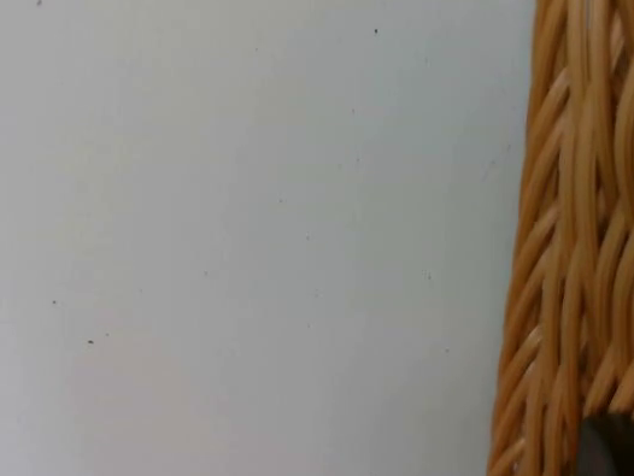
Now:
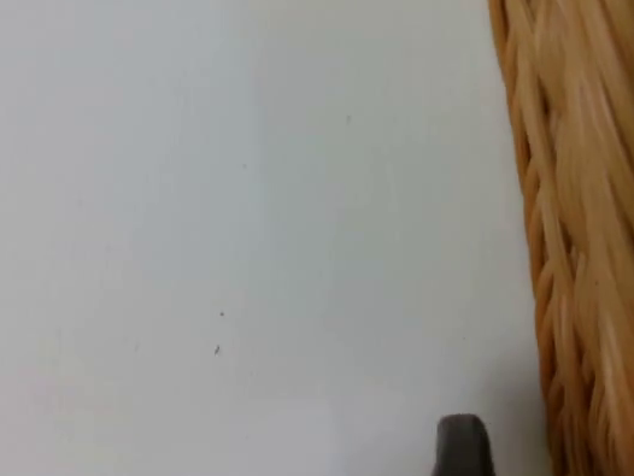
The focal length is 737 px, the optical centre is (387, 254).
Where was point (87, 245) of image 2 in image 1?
out of view
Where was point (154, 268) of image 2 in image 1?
out of view
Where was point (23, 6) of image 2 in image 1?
out of view
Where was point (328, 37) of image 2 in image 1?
out of view
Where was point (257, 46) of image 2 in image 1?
out of view
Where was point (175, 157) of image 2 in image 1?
out of view
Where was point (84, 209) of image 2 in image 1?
out of view
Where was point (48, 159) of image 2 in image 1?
out of view
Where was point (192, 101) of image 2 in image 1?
out of view
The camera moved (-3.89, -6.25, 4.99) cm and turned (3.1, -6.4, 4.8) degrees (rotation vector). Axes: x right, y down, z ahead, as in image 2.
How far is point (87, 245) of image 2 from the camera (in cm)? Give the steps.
In image 1: out of view, so can't triangulate
Estimated depth ≈ 13.6 cm
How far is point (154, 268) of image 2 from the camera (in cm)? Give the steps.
In image 1: out of view, so can't triangulate
Estimated depth ≈ 14.1 cm
